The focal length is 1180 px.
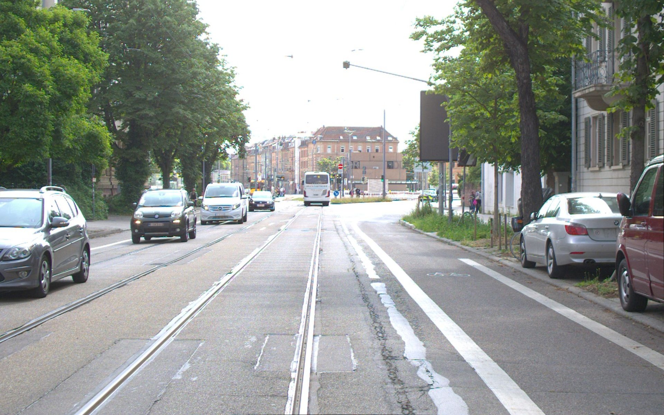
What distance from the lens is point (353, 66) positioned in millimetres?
44982

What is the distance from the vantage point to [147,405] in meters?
8.22

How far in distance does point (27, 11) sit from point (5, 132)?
509 cm

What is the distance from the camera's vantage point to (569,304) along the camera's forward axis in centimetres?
1623

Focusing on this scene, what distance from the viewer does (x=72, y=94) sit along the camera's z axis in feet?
138

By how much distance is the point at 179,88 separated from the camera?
68957 mm

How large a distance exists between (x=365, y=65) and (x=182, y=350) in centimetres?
3493

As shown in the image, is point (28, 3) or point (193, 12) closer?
point (28, 3)

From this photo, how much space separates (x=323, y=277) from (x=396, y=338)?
827cm

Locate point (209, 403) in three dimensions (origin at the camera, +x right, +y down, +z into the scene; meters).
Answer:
(-0.84, 1.39, 8.26)

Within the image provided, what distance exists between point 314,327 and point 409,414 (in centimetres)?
542

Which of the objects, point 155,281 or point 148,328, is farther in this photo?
point 155,281

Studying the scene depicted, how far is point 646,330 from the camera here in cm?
1342

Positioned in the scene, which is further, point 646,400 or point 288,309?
point 288,309

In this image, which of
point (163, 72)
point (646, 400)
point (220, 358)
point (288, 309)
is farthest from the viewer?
point (163, 72)

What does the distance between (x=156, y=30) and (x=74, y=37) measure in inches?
945

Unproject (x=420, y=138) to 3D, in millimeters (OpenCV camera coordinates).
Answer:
(4501, -3179, 58892)

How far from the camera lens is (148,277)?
2036 cm

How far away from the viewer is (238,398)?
8.54 metres

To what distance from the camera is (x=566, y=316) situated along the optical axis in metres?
14.7

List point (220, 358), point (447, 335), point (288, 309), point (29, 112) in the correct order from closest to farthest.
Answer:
point (220, 358) → point (447, 335) → point (288, 309) → point (29, 112)

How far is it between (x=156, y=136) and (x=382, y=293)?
5478cm

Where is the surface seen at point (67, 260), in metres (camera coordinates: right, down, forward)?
(-3.80, 0.82, 17.18)
